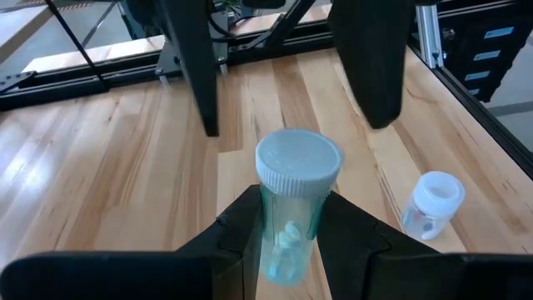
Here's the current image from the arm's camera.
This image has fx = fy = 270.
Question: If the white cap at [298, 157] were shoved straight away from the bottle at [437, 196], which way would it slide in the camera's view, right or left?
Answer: Left

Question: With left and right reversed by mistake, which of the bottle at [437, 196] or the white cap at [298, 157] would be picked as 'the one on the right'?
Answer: The white cap

